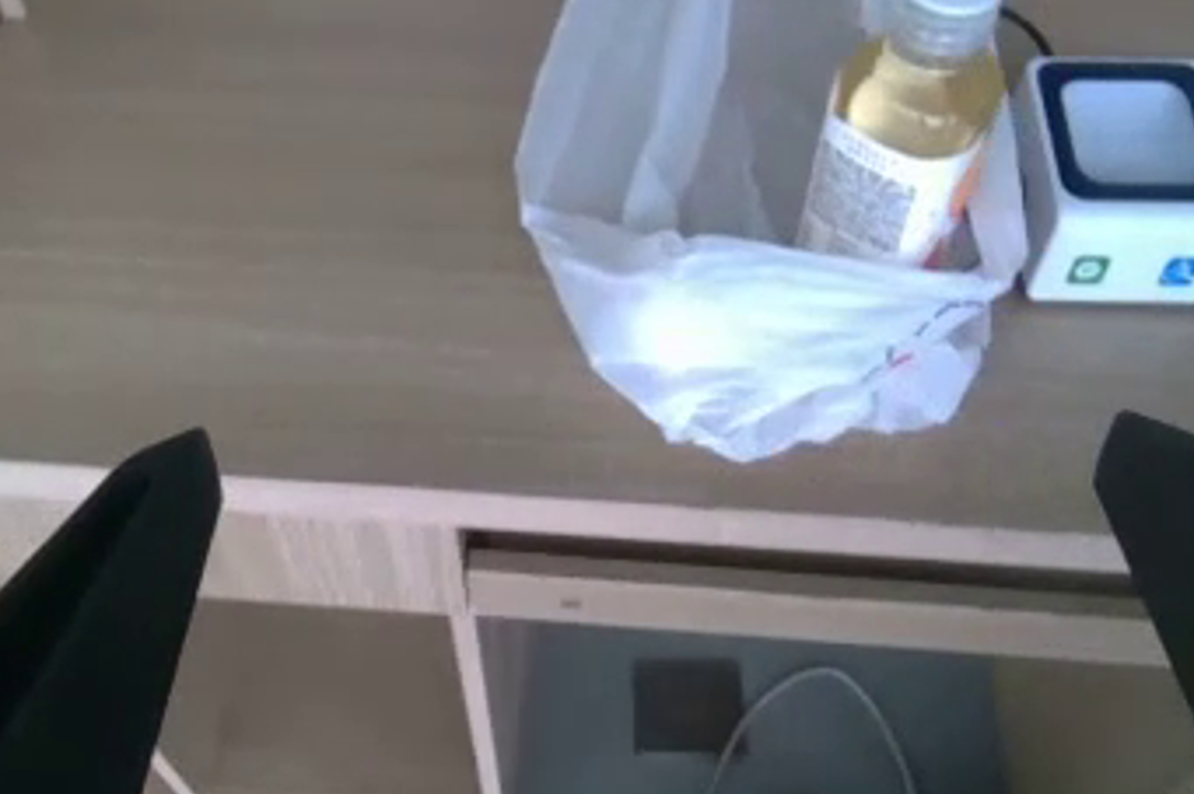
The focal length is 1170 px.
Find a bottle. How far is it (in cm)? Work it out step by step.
Location: (922, 82)
Edge pixels: (835, 87), (985, 135)
Size in pixels = √((985 - 835)² + (135 - 87)²) = 157 px
Physical size ≈ 6.1 cm
Distance from the camera = focal length × physical size / size in pixels = 1170 × 6.1 / 157 = 45.5 cm
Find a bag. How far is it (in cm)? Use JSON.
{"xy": [775, 348], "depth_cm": 47.2}
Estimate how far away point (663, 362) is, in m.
0.486
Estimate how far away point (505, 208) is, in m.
0.608
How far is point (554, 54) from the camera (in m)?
0.578
